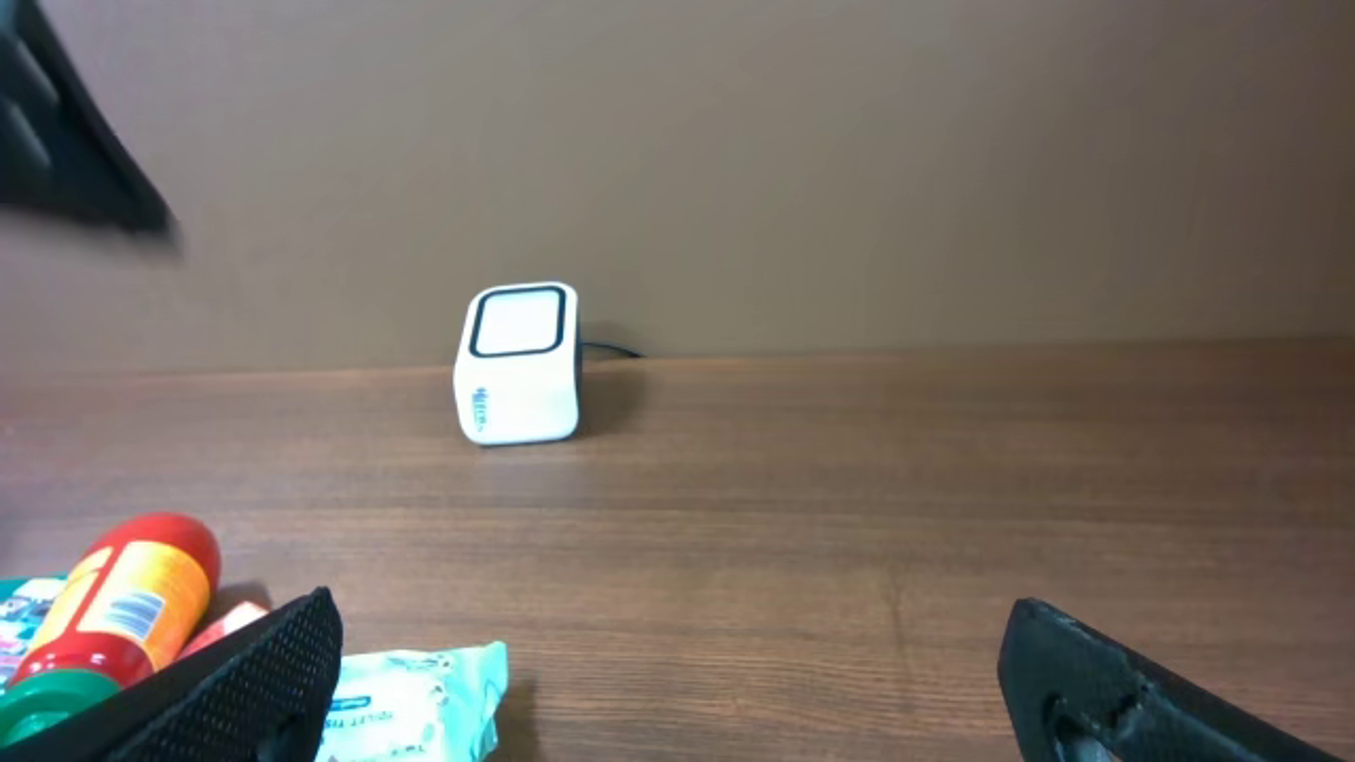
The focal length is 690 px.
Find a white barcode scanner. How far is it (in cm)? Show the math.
Position in the image: (515, 373)
Edges: (456, 363), (581, 363)
Apparent size = 581 - 456 = 125 px
True size ≈ 9.4 cm
Depth = focal length · true size / apparent size = 690 · 9.4 / 125 = 51.9 cm
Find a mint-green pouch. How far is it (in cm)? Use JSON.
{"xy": [416, 697], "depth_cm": 27.4}
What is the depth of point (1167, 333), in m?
0.59
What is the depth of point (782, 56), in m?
0.52
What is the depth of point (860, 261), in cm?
58.6
